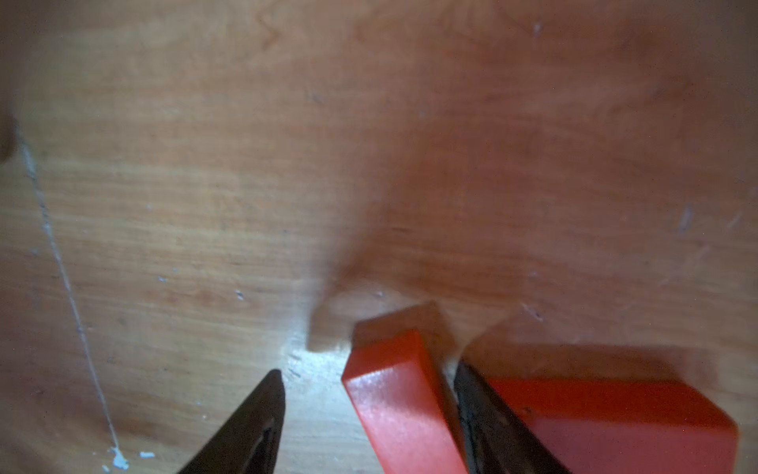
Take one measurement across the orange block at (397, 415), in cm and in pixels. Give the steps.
Physical span ~ 2.8 cm
Edge pixels: (364, 427), (442, 400)
Span in the image = sqrt((442 - 364)**2 + (427 - 400)**2) = 83 px
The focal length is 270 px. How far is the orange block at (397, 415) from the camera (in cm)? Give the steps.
Depth = focal length * physical span / span in the image = 270 * 2.8 / 83 = 9.1 cm
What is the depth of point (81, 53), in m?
0.108
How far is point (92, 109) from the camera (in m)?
0.112
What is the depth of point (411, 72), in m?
0.085
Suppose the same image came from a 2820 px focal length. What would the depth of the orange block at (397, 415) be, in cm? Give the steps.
Depth = focal length * physical span / span in the image = 2820 * 2.8 / 83 = 95.1 cm
